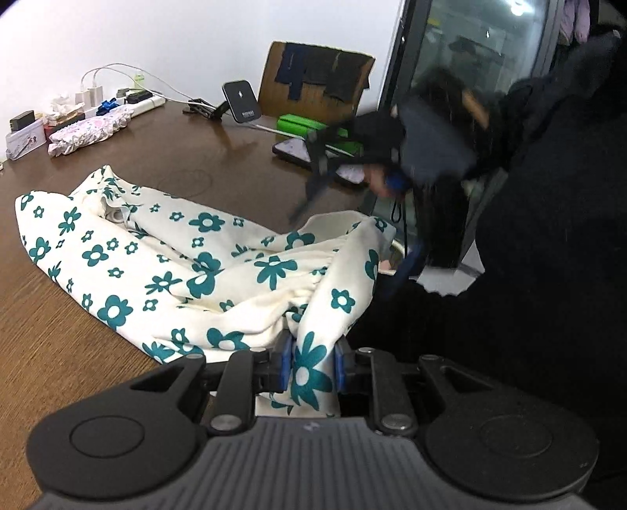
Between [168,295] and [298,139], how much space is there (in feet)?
1.243

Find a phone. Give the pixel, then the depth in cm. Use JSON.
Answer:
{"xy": [292, 151], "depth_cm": 44.3}

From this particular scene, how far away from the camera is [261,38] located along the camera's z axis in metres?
0.908

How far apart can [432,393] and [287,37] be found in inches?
49.61

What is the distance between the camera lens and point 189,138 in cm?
46.6

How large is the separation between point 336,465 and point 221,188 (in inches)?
14.14

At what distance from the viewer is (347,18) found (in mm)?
836

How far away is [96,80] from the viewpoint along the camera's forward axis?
49.1cm

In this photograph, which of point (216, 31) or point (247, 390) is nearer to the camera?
point (247, 390)

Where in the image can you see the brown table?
(59, 353)

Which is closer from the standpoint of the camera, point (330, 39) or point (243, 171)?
point (243, 171)

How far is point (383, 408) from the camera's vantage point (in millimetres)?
65

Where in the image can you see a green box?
[306,125]

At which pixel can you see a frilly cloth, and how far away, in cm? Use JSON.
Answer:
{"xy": [90, 131], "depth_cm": 39.7}

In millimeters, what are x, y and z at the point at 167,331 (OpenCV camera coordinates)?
(-102, 47, 178)

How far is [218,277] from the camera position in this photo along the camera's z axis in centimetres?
20.8

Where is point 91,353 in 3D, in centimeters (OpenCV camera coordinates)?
(-17.1, 6.9, 16.6)

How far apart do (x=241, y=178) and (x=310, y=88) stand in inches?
27.90

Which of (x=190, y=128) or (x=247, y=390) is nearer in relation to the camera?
(x=247, y=390)

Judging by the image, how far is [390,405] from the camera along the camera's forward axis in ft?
0.216

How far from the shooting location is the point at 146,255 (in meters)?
0.220
